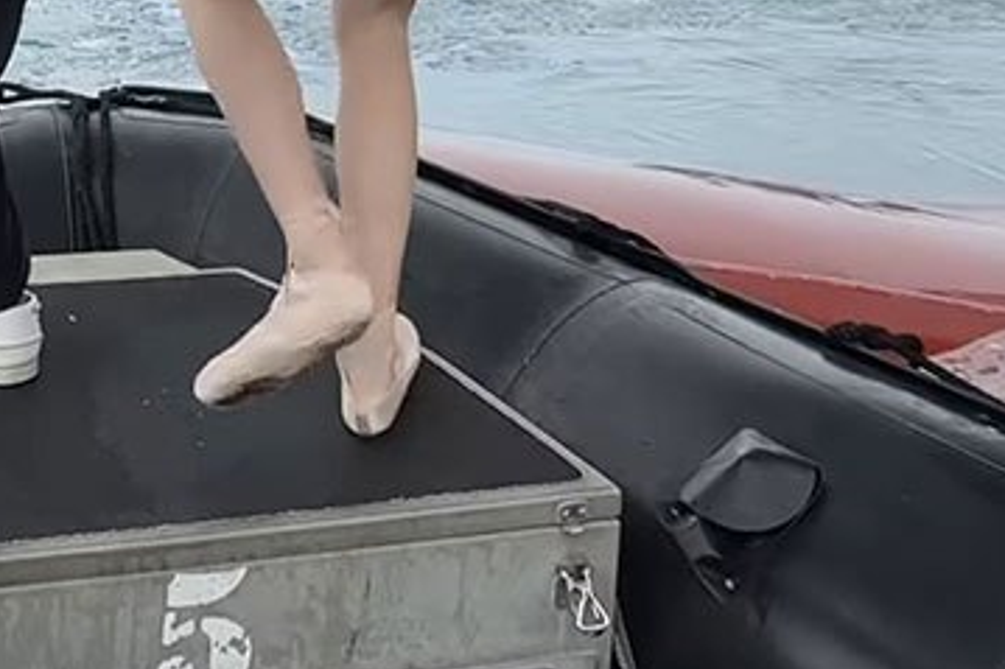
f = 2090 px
Q: What's the depth to the metal storage box located at <135, 536>, in m? Roughly is fine. Digits only.
A: 2.1
Q: how about the pointe shoe located at <289, 337>, is it farther than 5 metres from the camera
A: No
Q: Taking depth into account, what's the distance between the metal storage box located at <135, 536> and the spot at pixel <547, 606>, in m? Roughly is fine. Digits only.
A: 0.5
Q: Distance from the box lid located at <121, 457> to the pointe shoe located at <289, 337>, in m? Roughly is fine. Digits only.
A: 0.3
Q: Checking: how far is the spot at pixel <877, 522> from my camera right now, in m? Roughly is fine. Digits only.
A: 2.2
Q: More than 1 metre between the camera and the box lid located at <121, 457>?
A: Yes
Q: The spot at pixel <953, 578> is how far from the camera, in m? Roughly is fine. Digits only.
A: 2.1
